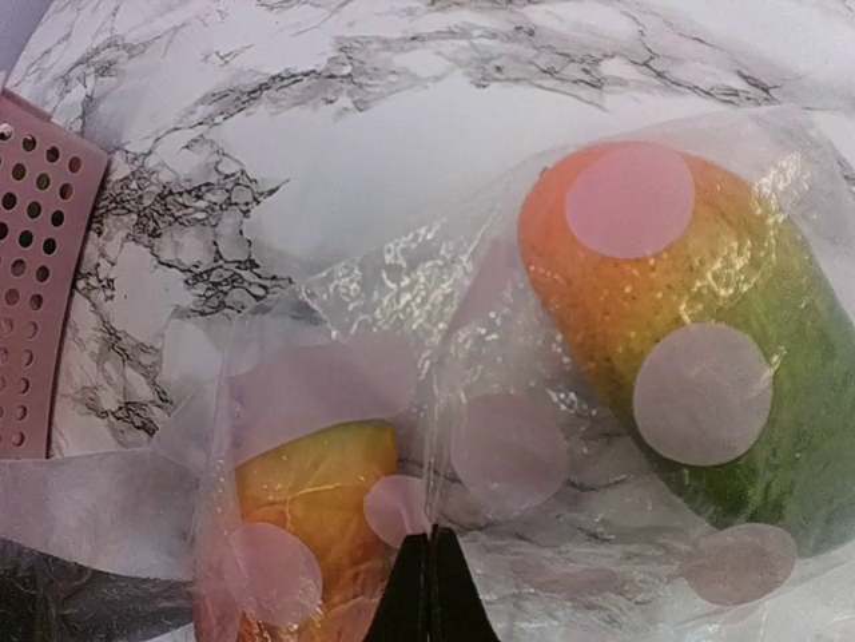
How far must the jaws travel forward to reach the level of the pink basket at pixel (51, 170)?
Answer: 128 mm.
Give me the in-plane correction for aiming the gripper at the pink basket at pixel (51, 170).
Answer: Left 188 mm, then up 77 mm.
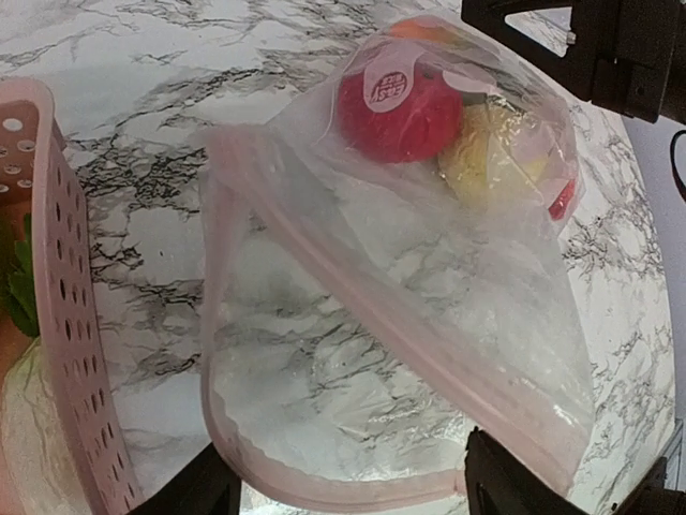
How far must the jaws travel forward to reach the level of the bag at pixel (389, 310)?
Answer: 123 mm.
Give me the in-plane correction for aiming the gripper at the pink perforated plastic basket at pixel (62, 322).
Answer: Left 93 mm, then up 33 mm.
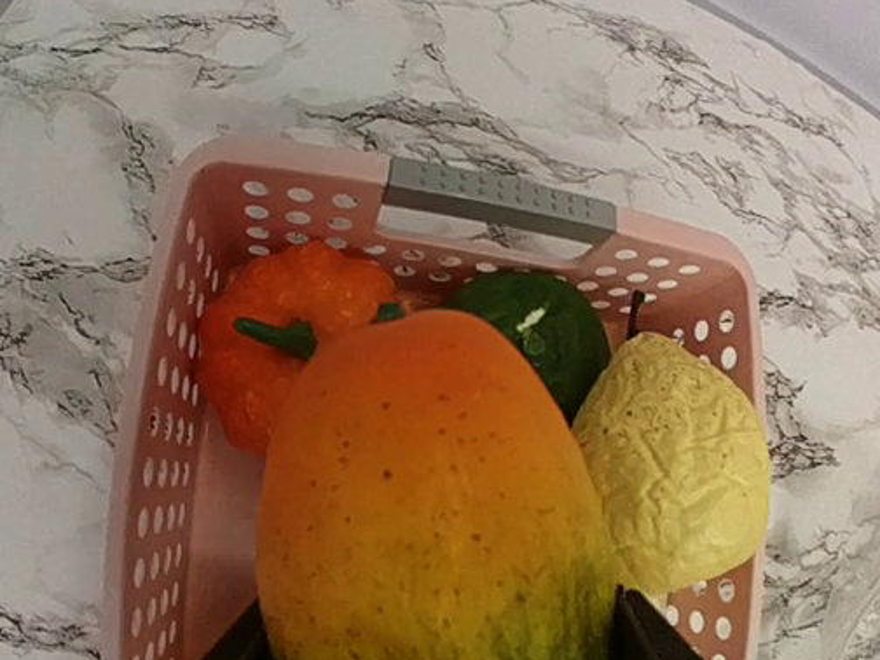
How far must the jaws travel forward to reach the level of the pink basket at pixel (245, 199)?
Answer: 122 mm.
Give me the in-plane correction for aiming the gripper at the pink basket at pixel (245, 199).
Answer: Left 68 mm, then up 47 mm.
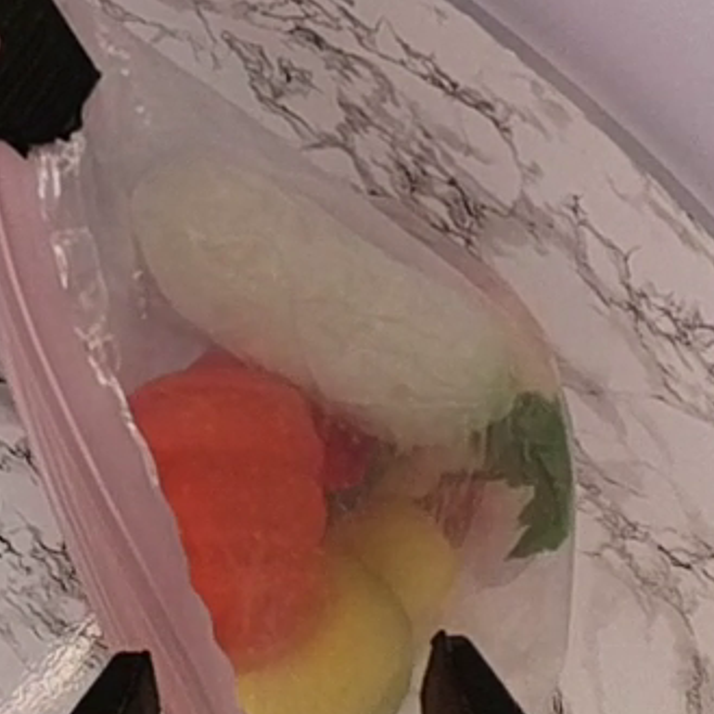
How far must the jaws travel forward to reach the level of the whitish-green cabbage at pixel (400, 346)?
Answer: 113 mm.
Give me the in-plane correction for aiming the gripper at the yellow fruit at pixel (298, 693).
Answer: Right 4 mm, then down 85 mm.
